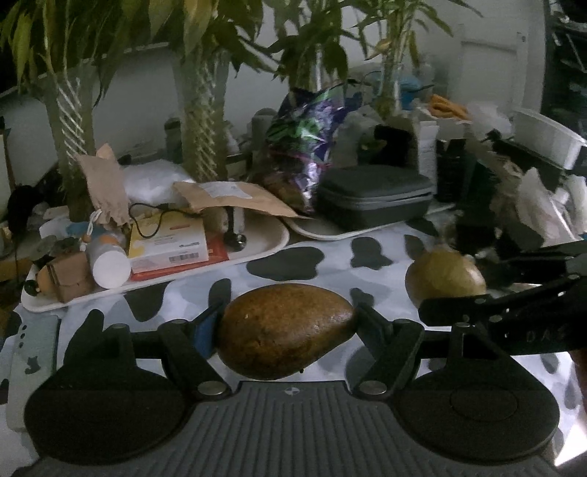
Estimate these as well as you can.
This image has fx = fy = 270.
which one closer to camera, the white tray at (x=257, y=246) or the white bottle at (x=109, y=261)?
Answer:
white bottle
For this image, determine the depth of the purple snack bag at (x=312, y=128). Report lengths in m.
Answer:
0.409
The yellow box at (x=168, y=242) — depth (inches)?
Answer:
13.4
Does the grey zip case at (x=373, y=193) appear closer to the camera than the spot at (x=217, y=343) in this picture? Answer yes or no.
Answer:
No
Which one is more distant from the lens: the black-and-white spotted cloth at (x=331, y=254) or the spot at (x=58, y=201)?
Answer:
spot at (x=58, y=201)
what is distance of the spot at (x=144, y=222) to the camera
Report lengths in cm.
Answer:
35.8
